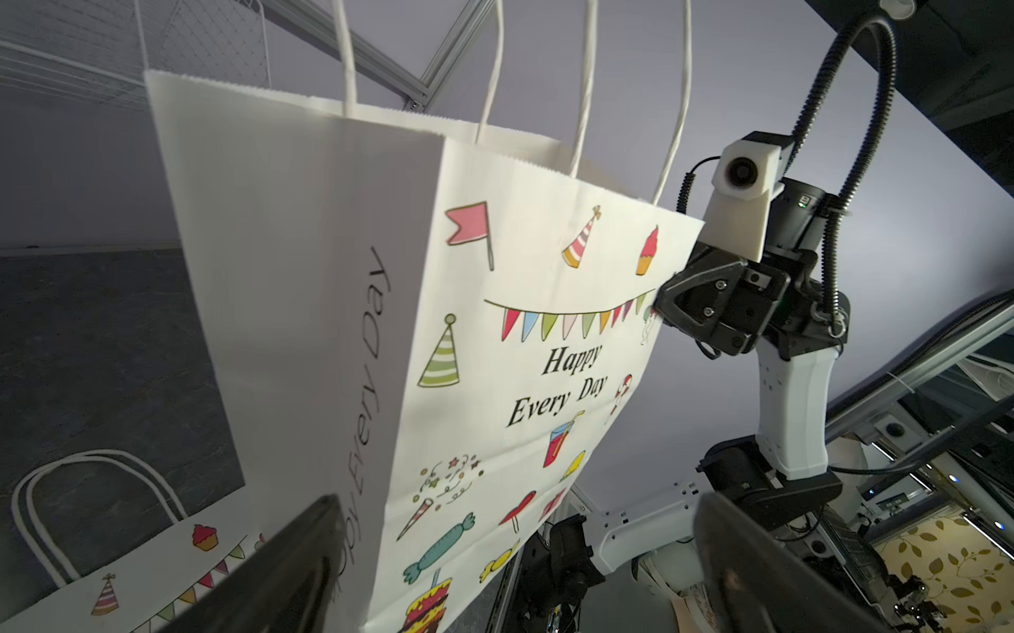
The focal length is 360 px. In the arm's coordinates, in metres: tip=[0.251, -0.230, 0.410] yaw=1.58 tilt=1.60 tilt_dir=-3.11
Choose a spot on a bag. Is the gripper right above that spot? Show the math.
Bag: at (424, 284)
Spot straight below the gripper: below the image
Error right in the image ≈ -0.051 m
Error up in the image ≈ 0.019 m
Image right, in the arm's axes = (cos(yaw), sin(yaw)) = (cos(1.58), sin(1.58)) = (-0.009, 1.000)
Image up, in the arm's axes = (-sin(yaw), cos(yaw)) = (-1.000, -0.009)
Move = error right * image right + error up * image up = -0.051 * (-0.009, 1.000) + 0.019 * (-1.000, -0.009) = (-0.019, -0.051) m
Goal = tip + move = (0.251, -0.230) + (-0.019, -0.051) = (0.232, -0.281) m
Length of the move = sqrt((-0.019)^2 + (-0.051)^2) = 0.054 m
Lined up (within 0.02 m)? 0.054 >= 0.02, so no
